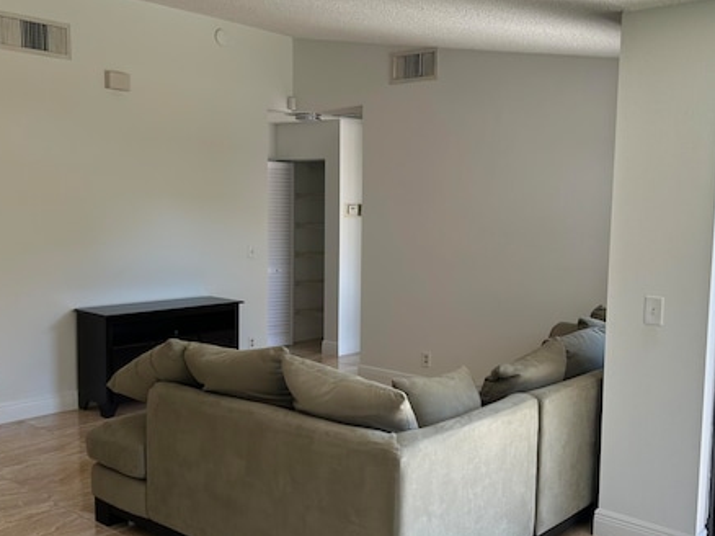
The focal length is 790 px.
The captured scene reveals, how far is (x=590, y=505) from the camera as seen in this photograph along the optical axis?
3.76 m

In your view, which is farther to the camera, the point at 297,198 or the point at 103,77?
the point at 297,198

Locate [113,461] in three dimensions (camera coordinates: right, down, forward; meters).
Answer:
(-1.13, 0.90, 3.71)

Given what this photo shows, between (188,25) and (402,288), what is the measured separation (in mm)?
2739

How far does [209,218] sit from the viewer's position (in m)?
6.78

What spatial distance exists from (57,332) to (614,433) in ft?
13.4

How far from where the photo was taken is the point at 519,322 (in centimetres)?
595

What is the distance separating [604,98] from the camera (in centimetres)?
543

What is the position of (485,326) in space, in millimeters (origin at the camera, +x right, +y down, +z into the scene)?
(1006, 455, 6159)

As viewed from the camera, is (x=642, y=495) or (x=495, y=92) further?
(x=495, y=92)

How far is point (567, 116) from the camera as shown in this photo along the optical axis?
18.5 ft

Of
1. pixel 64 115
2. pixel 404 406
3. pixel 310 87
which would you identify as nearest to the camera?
pixel 404 406

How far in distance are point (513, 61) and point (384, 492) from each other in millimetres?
4087

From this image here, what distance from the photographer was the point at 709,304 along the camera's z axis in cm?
321

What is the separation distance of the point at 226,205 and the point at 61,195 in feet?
4.84

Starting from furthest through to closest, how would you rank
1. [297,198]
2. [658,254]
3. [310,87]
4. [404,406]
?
1. [297,198]
2. [310,87]
3. [658,254]
4. [404,406]

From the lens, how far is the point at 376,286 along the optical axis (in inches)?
271

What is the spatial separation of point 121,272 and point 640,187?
13.6ft

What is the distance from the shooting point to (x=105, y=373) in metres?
5.69

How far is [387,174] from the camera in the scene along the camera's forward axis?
6725 millimetres

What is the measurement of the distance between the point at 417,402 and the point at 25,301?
371cm

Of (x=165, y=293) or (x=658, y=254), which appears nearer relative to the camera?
(x=658, y=254)

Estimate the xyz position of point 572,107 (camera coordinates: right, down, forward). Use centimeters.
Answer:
(152, -114, 560)
